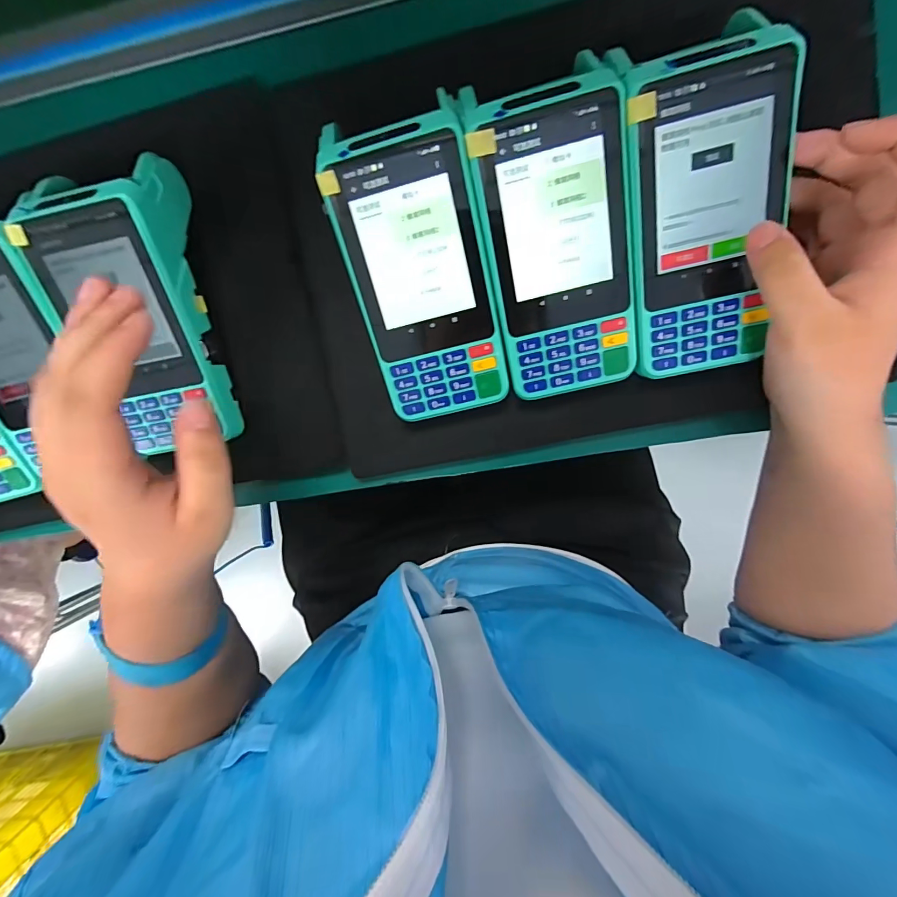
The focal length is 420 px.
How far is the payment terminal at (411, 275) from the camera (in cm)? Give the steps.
Edges: (381, 127), (453, 413)
Physical size ≈ 17.0 cm
Size in pixels = sqrt((453 - 381)^2 + (413 - 127)^2) = 295 px
Distance = focal length * physical size / size in pixels = 420 * 17.0 / 295 = 24.2 cm
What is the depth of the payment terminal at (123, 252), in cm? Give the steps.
Edges: (91, 185), (159, 454)
Physical size ≈ 16.6 cm
Size in pixels = sqrt((159 - 91)^2 + (454 - 185)^2) = 277 px
Distance = focal length * physical size / size in pixels = 420 * 16.6 / 277 = 25.2 cm
